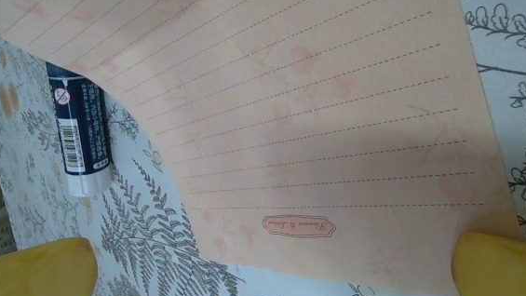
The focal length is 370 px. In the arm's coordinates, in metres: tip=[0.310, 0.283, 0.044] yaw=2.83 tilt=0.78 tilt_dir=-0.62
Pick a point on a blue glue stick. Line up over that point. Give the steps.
Blue glue stick: at (79, 105)
Spot straight below the gripper: (342, 210)
Error right in the image ~ -0.157 m
Error up in the image ~ 0.019 m
Image right, in the arm's axes = (cos(yaw), sin(yaw)) = (cos(2.83), sin(2.83)) = (-0.952, 0.307)
Image up, in the arm's axes = (-sin(yaw), cos(yaw)) = (-0.307, -0.952)
Move = error right * image right + error up * image up = -0.157 * (-0.952, 0.307) + 0.019 * (-0.307, -0.952) = (0.144, -0.066) m
New position = tip + move = (0.310, 0.283) + (0.144, -0.066) = (0.454, 0.217) m
Length of the move = sqrt(0.144**2 + (-0.066)**2) = 0.158 m
Lined up before the move (within 0.02 m)? 0.158 >= 0.02, so no
